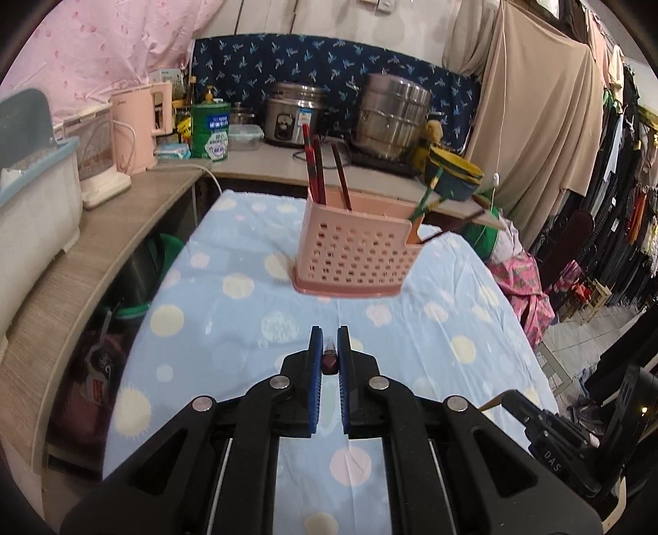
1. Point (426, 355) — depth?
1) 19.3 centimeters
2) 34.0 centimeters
2
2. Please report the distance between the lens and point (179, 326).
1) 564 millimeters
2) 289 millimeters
2
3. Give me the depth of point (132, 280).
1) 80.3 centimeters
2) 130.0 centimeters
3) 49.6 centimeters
3
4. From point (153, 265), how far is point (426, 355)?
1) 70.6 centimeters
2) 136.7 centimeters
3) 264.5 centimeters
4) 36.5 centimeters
1
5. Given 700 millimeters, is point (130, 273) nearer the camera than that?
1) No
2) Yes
2
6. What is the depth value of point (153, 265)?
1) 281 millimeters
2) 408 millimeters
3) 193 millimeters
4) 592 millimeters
4
